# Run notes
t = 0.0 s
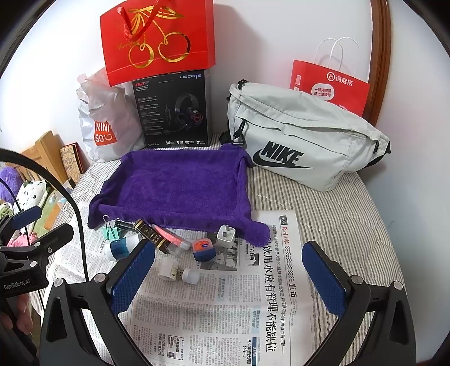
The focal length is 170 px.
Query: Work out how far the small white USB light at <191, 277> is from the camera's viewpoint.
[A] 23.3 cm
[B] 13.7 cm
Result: A
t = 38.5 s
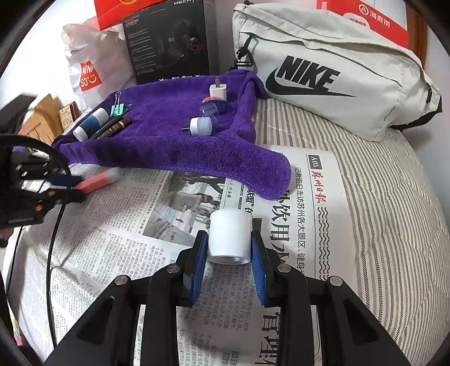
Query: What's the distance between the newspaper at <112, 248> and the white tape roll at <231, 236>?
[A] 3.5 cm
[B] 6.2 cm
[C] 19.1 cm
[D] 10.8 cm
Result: D
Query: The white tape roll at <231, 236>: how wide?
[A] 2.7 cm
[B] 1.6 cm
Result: A
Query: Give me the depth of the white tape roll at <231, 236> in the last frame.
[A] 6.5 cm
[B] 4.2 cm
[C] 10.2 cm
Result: C
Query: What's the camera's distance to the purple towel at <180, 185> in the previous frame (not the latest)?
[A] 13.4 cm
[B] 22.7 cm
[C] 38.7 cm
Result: C
